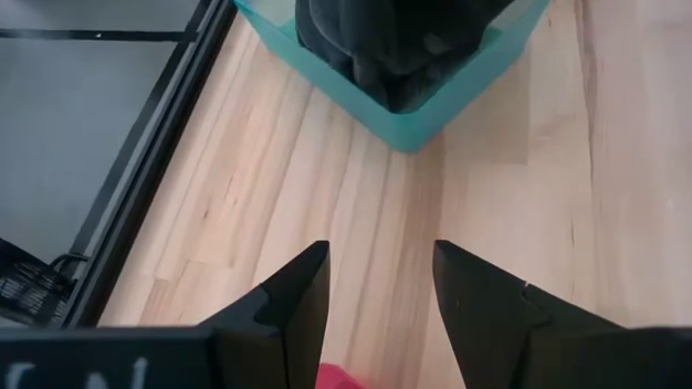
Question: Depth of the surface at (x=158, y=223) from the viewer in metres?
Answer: Around 0.342 m.

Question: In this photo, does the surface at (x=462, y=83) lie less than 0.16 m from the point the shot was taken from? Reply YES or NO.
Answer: NO.

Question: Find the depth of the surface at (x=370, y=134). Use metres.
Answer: Around 0.337 m.

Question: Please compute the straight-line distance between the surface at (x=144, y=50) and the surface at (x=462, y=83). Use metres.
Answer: Around 2.071 m.

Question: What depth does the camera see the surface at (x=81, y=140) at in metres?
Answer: Around 1.674 m.

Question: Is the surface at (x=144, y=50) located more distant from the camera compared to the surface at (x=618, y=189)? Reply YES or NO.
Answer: YES.

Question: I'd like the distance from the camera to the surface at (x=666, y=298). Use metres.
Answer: Around 0.236 m.

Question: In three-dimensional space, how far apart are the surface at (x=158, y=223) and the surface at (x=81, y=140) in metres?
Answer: Around 1.723 m.

